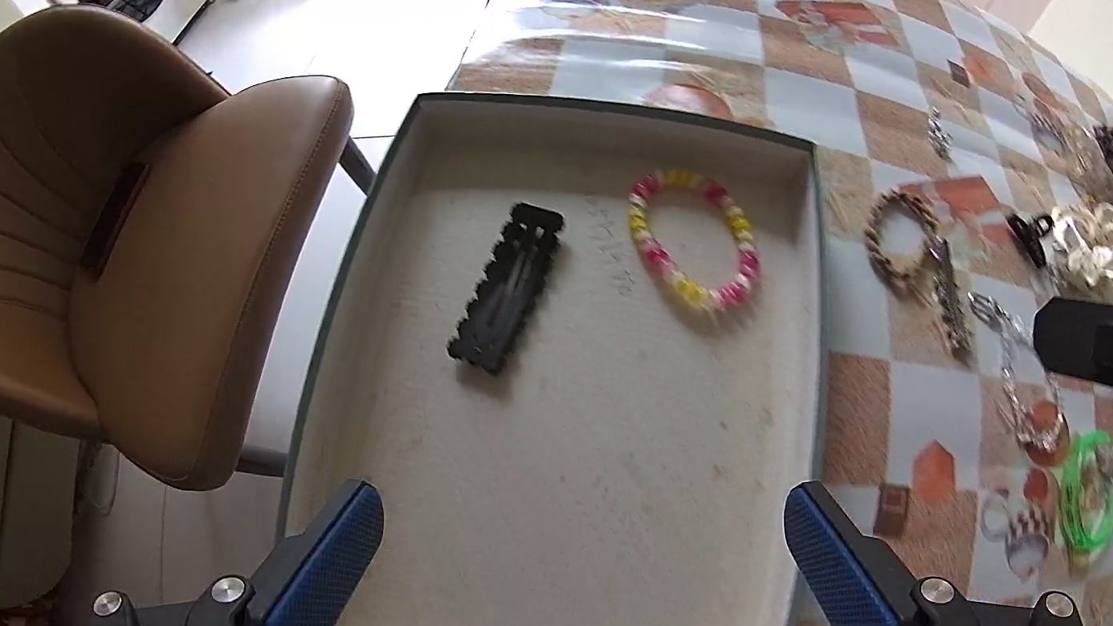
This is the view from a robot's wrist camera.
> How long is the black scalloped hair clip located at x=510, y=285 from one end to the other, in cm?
8.1 centimetres
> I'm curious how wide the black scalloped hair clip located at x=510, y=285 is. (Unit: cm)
2.9 centimetres
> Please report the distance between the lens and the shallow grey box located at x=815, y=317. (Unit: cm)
19.5 centimetres
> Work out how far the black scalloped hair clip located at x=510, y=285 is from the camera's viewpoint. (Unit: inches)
8.8 inches
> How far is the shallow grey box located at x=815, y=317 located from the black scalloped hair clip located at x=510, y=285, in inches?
5.3 inches
